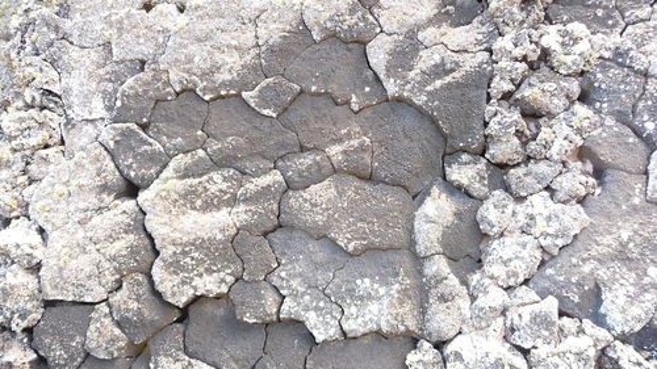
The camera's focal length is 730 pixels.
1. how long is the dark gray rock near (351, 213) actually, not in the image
Along its longest axis, the dark gray rock near (351, 213) measures 0.29 m.
